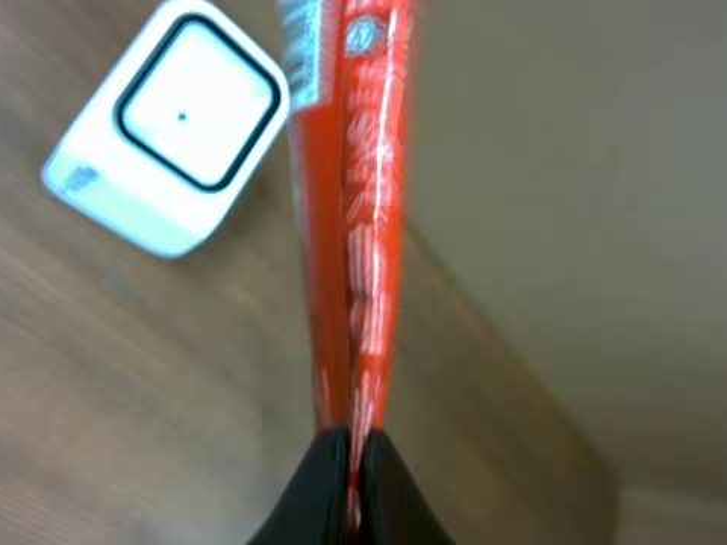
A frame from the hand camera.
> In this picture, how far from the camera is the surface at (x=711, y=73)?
28.2cm
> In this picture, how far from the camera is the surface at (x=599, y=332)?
51.1cm
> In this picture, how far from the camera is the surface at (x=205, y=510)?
32.2cm
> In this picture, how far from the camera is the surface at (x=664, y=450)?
63.8cm
